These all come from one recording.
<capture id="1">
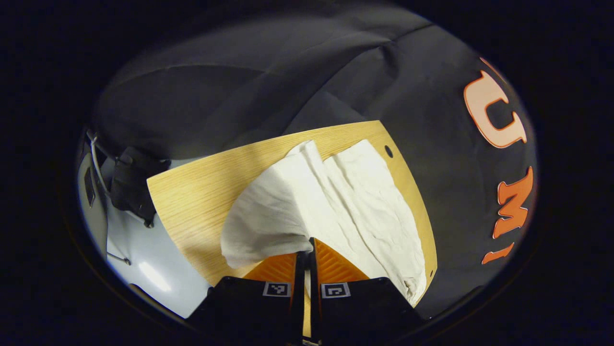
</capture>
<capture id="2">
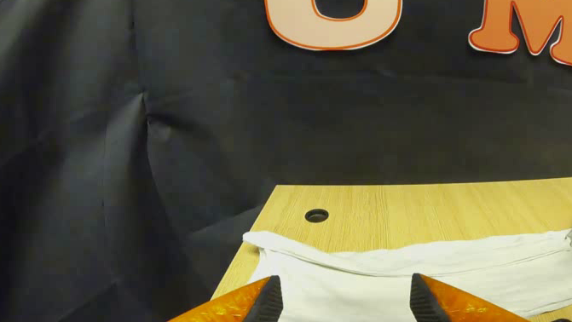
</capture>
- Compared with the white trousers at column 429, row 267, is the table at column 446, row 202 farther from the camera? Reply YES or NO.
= YES
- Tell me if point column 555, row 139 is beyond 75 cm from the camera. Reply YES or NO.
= NO
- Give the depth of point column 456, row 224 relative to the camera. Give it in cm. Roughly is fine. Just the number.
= 41
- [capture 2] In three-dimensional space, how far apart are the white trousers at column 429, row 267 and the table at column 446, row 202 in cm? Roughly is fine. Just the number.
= 20
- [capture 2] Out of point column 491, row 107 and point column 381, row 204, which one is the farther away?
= point column 381, row 204
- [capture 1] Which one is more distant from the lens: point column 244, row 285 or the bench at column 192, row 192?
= bench at column 192, row 192
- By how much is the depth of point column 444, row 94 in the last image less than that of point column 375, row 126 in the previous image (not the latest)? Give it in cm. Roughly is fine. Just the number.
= 20
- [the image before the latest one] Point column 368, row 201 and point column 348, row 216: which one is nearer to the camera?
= point column 348, row 216
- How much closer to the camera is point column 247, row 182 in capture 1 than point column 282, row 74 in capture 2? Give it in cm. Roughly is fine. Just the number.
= 23
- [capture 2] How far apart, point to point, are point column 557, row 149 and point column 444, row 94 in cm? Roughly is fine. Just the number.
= 32
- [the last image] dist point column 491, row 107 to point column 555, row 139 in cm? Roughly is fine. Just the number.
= 19
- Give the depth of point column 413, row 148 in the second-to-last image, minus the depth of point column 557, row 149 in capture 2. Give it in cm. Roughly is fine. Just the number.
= 21
